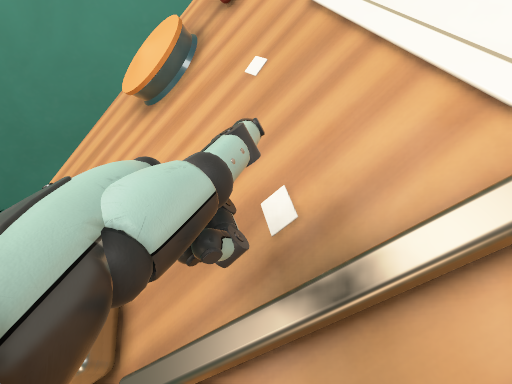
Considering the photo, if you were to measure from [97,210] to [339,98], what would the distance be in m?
0.149

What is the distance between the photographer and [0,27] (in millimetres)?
1720

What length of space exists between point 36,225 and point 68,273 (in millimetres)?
12

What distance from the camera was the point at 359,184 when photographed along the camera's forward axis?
0.156m

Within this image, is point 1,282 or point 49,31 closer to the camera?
point 1,282

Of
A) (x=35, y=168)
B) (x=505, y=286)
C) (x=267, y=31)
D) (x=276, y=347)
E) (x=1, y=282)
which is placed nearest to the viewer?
(x=1, y=282)

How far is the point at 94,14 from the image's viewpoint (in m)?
1.803

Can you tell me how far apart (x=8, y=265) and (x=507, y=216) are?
123 millimetres

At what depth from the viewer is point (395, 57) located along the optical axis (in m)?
0.174

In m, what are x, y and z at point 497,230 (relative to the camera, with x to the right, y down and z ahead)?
(0.072, 0.011, 0.102)

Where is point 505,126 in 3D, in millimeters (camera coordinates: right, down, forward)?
(90, -24, 124)

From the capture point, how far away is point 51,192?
79mm

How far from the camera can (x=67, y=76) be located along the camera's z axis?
1.950 m

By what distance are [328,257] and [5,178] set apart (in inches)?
104.04

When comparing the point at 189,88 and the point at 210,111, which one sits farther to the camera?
the point at 189,88

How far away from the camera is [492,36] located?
0.142 metres

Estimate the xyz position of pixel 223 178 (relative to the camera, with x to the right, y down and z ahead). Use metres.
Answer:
(-0.010, -0.004, 0.102)

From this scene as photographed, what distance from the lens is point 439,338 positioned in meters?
0.110

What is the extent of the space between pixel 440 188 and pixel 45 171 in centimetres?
258.9

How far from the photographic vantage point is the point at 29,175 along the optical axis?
7.386 feet

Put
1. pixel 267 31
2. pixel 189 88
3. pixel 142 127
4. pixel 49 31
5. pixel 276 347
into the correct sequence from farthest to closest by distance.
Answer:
1. pixel 49 31
2. pixel 142 127
3. pixel 189 88
4. pixel 267 31
5. pixel 276 347

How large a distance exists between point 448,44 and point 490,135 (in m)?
0.050

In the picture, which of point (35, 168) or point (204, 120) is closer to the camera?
point (204, 120)
